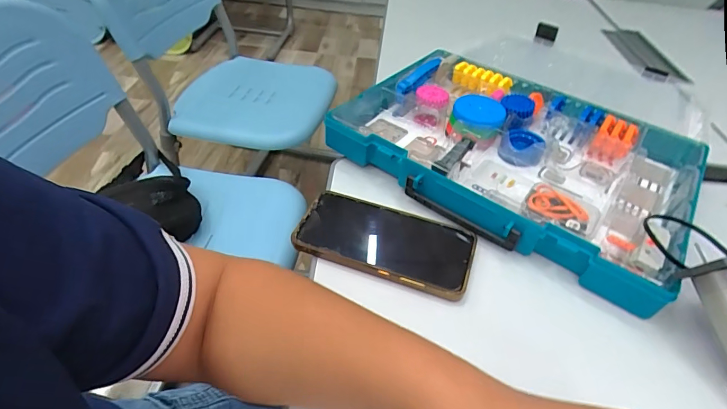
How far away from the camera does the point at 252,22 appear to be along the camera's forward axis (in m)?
2.088

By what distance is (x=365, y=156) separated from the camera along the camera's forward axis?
17.29 inches

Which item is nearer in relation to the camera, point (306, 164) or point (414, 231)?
point (414, 231)

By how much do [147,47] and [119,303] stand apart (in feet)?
2.800

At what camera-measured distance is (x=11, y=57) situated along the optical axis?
0.599m

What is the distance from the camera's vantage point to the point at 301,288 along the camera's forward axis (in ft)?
0.887

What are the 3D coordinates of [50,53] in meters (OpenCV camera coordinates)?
(-0.465, -0.224, 0.609)

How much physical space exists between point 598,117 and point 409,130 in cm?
21.7

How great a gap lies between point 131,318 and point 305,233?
168 millimetres

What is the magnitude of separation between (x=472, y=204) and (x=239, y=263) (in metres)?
0.208

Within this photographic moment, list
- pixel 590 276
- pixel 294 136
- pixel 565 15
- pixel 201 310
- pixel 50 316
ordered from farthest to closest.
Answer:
pixel 294 136, pixel 565 15, pixel 590 276, pixel 201 310, pixel 50 316

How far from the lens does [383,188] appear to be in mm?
433

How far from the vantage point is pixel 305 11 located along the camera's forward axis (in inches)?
79.92

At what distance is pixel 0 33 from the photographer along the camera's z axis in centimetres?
58.5

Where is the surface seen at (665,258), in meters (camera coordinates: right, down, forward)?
(0.242, 0.043, 0.316)

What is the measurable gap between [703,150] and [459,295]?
0.324 meters

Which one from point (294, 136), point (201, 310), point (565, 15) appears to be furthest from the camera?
point (294, 136)

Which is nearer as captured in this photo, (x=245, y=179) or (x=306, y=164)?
(x=245, y=179)

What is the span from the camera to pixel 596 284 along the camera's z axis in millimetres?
334

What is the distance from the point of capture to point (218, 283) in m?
0.287

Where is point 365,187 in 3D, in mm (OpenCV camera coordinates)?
(3, -18, 441)

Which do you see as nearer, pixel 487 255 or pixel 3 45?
pixel 487 255

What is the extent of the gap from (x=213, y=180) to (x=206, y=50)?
1176 millimetres
